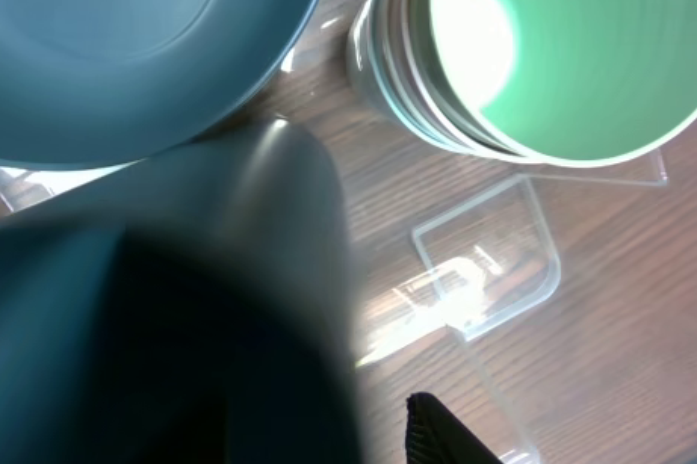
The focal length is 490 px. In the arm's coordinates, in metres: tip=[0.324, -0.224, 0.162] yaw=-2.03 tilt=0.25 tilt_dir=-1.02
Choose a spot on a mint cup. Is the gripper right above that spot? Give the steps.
Mint cup: pixel (588, 47)
Where the gripper would land: (276, 222)
Offset right in the image ~ 0.088 m
Offset up in the image ~ 0.076 m
Image right, in the arm's axes = (cos(yaw), sin(yaw)) = (cos(-2.03), sin(-2.03)) = (-0.443, -0.896)
Image up, in the arm's axes = (-sin(yaw), cos(yaw)) = (0.896, -0.443)
Move = offset right * image right + offset up * image up = 0.088 * (-0.443, -0.896) + 0.076 * (0.896, -0.443) = (0.029, -0.113) m
Goal = tip + move = (0.324, -0.224) + (0.029, -0.113) = (0.353, -0.337) m
Distance to move = sqrt(0.029**2 + (-0.113)**2) = 0.117 m
Lined up (within 0.02 m)? 0.117 >= 0.02, so no
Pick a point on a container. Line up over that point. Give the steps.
Container: pixel (582, 293)
Where the gripper would land: (276, 222)
Offset right in the image ~ 0.182 m
Offset up in the image ~ -0.048 m
Image right, in the arm's axes = (cos(yaw), sin(yaw)) = (cos(-2.03), sin(-2.03)) = (-0.443, -0.896)
Image up, in the arm's axes = (-sin(yaw), cos(yaw)) = (0.896, -0.443)
Move = offset right * image right + offset up * image up = 0.182 * (-0.443, -0.896) + (-0.048) * (0.896, -0.443) = (-0.124, -0.142) m
Goal = tip + move = (0.324, -0.224) + (-0.124, -0.142) = (0.200, -0.366) m
Distance to move = sqrt((-0.124)**2 + (-0.142)**2) = 0.189 m
Lined up to begin with (within 0.02 m)? 0.189 >= 0.02, so no
